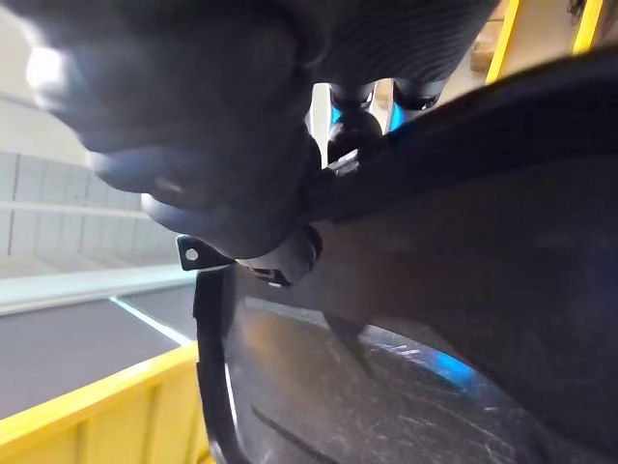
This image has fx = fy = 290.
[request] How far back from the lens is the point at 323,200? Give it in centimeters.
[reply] 8.9 cm
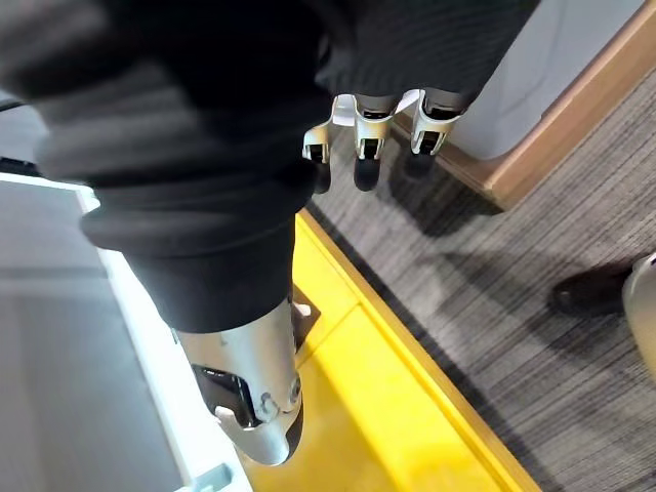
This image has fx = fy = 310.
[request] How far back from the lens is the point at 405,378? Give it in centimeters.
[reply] 43.7 cm
